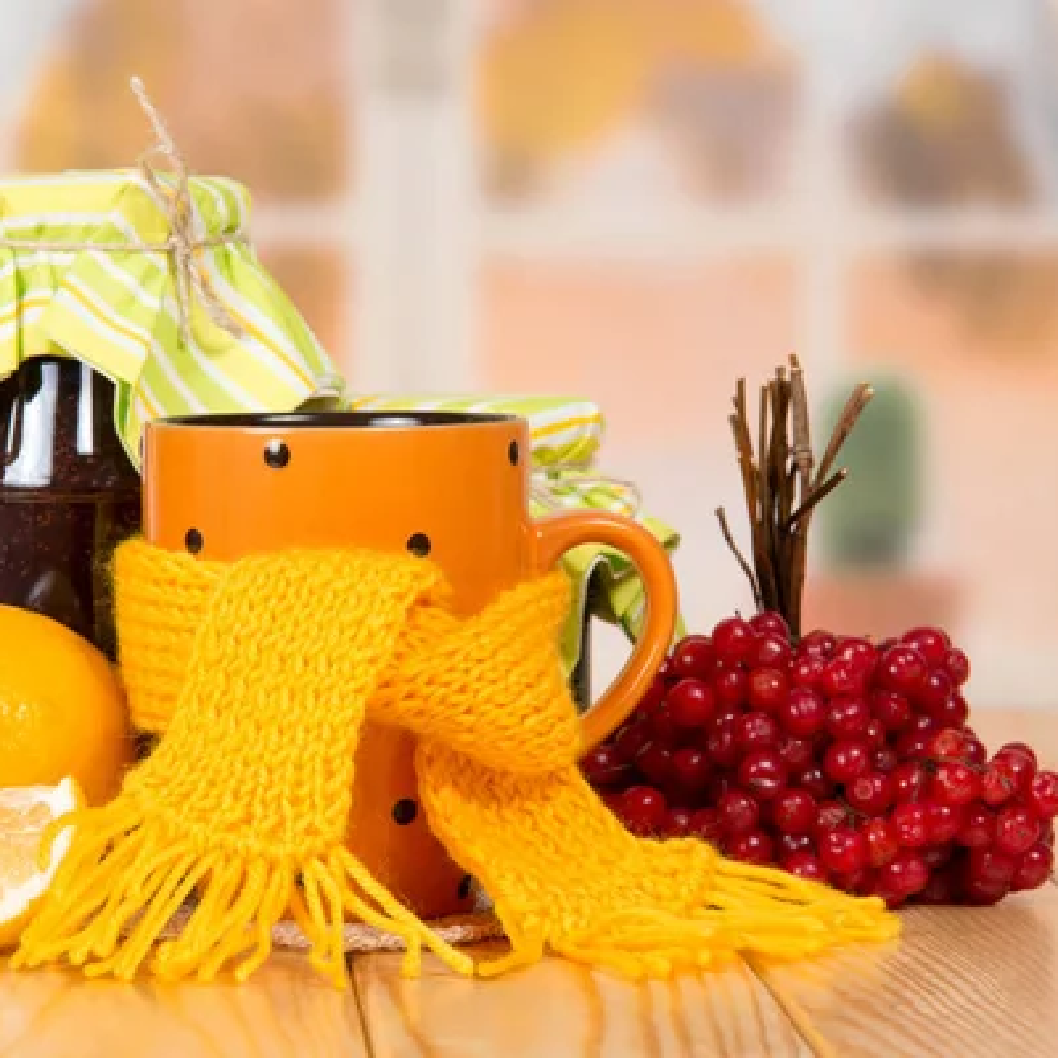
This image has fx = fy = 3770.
Q: Determine whether the orange ceramic mug is narrower than 6.9 cm.
A: no
Q: Depth reading at the twine tied around jar seen at (167, 207) (centimeters)?
A: 91.5 cm
